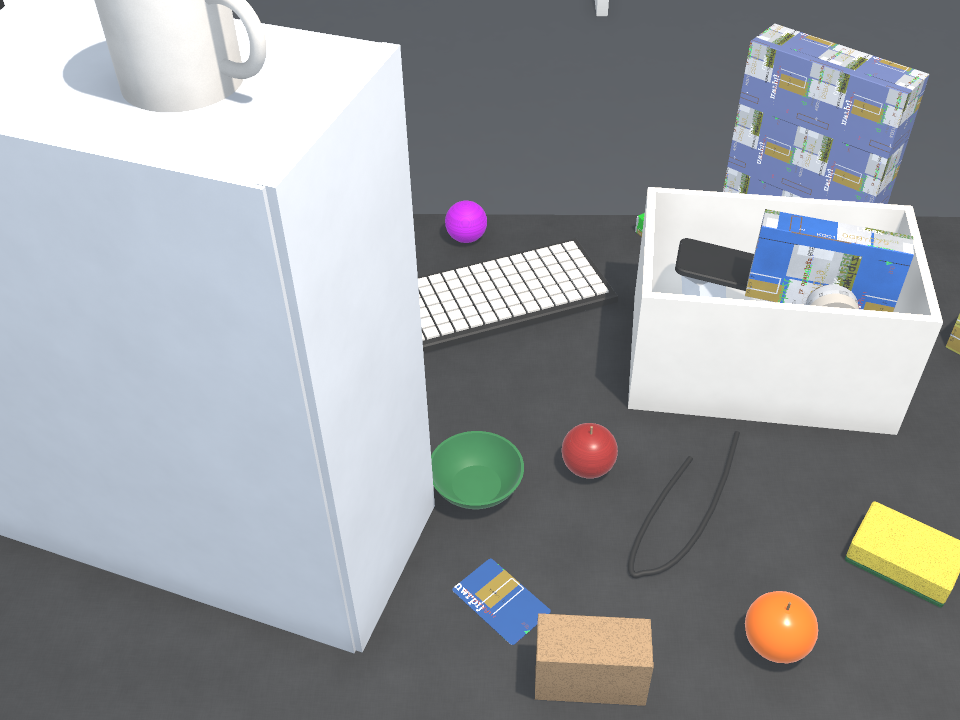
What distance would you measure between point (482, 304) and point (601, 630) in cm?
50.8

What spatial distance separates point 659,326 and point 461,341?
27.4cm

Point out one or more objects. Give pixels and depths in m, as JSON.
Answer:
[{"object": "sponge", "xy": [906, 554], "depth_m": 0.984}, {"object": "mug", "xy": [179, 50], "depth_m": 0.622}]

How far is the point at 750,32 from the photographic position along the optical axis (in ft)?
10.229

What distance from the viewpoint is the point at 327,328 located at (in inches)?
27.69

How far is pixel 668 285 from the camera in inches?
50.37

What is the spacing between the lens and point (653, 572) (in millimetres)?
1006

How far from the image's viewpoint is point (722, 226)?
120.5cm

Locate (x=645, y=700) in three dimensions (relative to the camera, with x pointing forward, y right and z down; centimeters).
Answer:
(90.4, 14.8, 30.4)

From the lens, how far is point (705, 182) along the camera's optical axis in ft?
8.369

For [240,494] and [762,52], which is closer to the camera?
[240,494]

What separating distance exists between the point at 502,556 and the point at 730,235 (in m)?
0.481

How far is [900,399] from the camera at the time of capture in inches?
43.26

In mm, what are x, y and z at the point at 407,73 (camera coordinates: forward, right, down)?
(2968, -212, -839)

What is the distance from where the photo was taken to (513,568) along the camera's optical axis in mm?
1018

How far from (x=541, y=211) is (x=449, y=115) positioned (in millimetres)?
507

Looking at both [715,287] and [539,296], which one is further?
[539,296]

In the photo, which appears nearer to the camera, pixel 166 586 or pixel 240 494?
pixel 240 494
